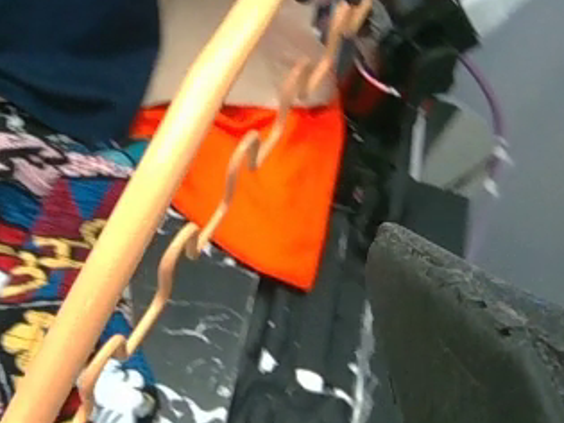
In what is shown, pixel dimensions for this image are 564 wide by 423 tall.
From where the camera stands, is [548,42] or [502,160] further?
[548,42]

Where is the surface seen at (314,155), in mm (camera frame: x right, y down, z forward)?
(22, -42, 587)

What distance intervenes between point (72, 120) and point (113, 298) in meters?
0.395

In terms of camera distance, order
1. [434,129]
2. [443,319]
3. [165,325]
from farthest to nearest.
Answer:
1. [434,129]
2. [165,325]
3. [443,319]

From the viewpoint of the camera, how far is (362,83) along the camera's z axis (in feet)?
1.919

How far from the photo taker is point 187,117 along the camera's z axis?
0.185 metres

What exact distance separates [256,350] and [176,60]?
21.1 centimetres

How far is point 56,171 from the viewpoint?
442 mm

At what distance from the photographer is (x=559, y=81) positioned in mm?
716

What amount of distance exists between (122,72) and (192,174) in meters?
0.089

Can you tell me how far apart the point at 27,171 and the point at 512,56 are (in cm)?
46.6

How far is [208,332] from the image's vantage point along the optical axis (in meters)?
0.501

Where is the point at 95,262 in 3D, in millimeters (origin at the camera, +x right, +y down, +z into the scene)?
(-43, 12, 177)

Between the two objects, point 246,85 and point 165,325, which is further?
point 246,85

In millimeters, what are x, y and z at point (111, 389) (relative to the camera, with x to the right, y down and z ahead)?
(-89, 93, 405)

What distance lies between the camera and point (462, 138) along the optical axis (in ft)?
2.099

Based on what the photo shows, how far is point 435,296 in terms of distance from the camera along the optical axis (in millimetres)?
120

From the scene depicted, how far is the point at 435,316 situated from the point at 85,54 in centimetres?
46.9

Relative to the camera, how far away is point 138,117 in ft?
1.807

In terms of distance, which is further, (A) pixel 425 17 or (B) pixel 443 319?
(A) pixel 425 17

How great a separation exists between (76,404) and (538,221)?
38.0 centimetres

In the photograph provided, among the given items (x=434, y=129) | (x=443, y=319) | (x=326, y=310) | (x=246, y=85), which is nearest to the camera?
(x=443, y=319)

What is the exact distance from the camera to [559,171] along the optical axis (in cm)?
65.7
